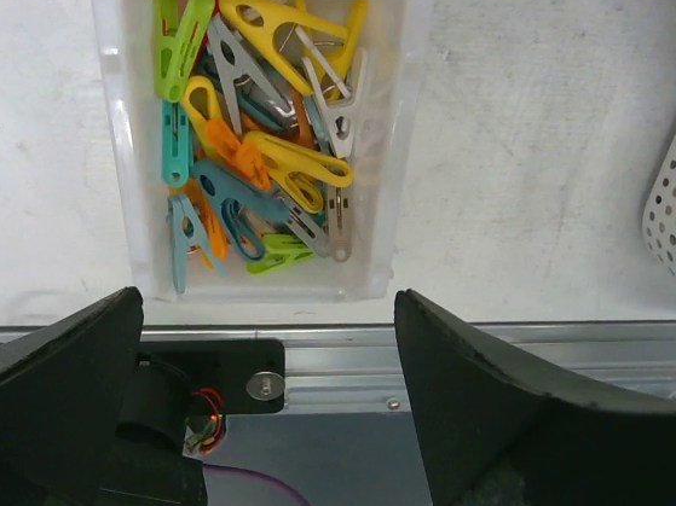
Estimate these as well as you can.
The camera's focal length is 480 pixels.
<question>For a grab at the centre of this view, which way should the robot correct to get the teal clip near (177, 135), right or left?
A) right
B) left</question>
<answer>B</answer>
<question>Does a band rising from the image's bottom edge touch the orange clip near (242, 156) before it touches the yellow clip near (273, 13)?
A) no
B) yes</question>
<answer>B</answer>
